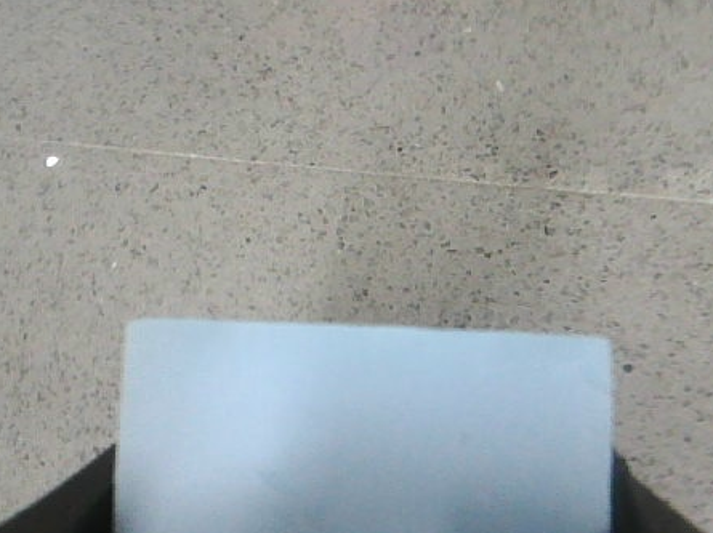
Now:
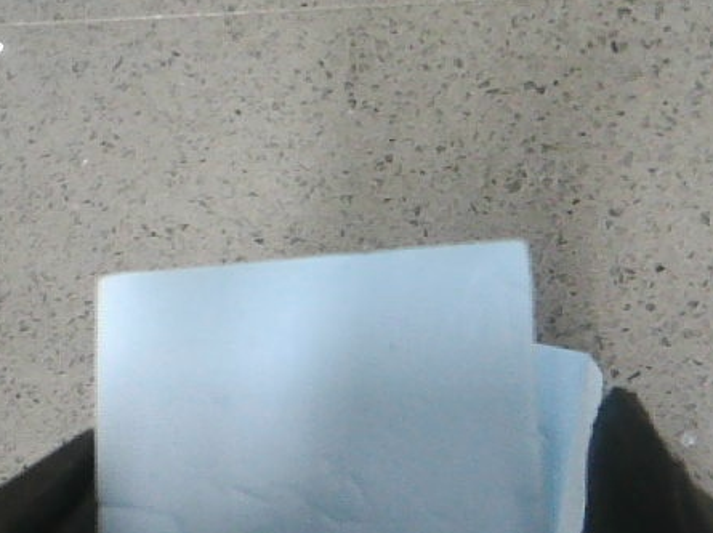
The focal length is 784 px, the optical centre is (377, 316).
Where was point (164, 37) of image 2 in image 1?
[195, 173]
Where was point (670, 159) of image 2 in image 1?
[580, 321]
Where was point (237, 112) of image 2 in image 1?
[247, 240]
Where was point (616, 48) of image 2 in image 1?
[547, 232]
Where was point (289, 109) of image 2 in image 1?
[290, 243]
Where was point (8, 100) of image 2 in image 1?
[56, 204]
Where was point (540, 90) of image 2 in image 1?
[487, 255]
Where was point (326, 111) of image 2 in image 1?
[319, 248]
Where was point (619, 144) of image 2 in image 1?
[543, 305]
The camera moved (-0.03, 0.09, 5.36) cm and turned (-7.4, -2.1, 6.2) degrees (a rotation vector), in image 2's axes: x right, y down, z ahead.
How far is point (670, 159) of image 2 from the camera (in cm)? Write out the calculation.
Match in image 1: (580, 321)
Lens distortion: small
Corrected for the turn = (580, 321) rotated by (7.4, 2.1, -6.2) degrees = (607, 195)
Disparity in x = 607 - 670 = -63 px
Pixels from centre = 607 - 377 = 230 px
Depth = (focal length * move right - pixels from centre * move ahead) / disparity = (784 * (-0.03) - 230 * 5.36) / (-63) = (-23.52 - 1232.8) / (-63) = -1256.32 / (-63) = 19.9 cm
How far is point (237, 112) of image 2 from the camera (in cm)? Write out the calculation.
Match in image 1: (247, 240)
Lens distortion: small
Corrected for the turn = (247, 240) rotated by (7.4, 2.1, -6.2) degrees = (261, 150)
Disparity in y = 150 - 112 = 38 px
Pixels from centre = 150 - 316 = -166 px
Depth = (focal length * move down - pixels from centre * move ahead) / disparity = (784 * 0.09 - (-166) * 5.36) / 38 = (70.56 - (-889.76)) / 38 = 960.32 / 38 = 25.3 cm
